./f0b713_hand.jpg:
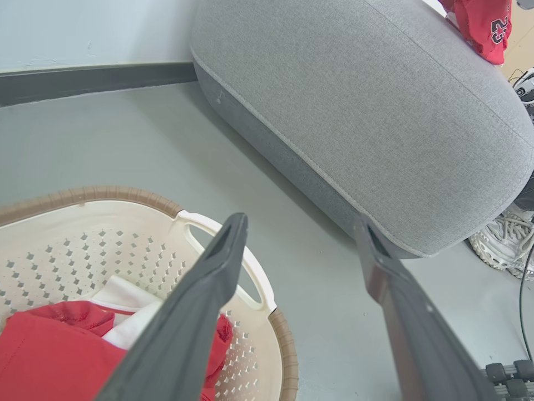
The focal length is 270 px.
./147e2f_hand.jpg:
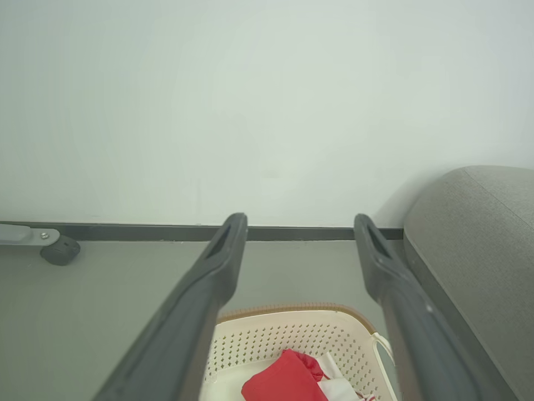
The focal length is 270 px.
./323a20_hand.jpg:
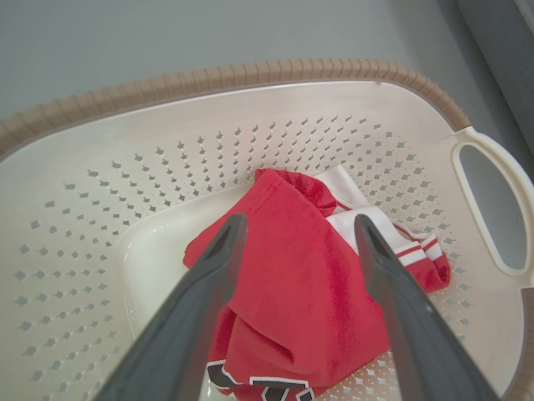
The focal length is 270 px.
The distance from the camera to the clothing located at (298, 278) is 19.8 cm.
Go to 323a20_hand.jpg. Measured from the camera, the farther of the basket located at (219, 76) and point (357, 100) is point (357, 100).
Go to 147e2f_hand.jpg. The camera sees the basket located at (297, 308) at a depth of 41.3 cm.
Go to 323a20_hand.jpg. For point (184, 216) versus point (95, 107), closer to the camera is point (95, 107).
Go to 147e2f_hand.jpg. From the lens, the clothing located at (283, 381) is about 40.6 cm away.
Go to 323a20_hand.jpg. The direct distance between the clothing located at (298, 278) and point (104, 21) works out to 32.5 cm.
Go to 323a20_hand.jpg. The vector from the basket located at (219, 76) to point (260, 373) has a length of 19.6 cm.
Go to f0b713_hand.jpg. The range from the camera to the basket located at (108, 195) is 21.8 cm.
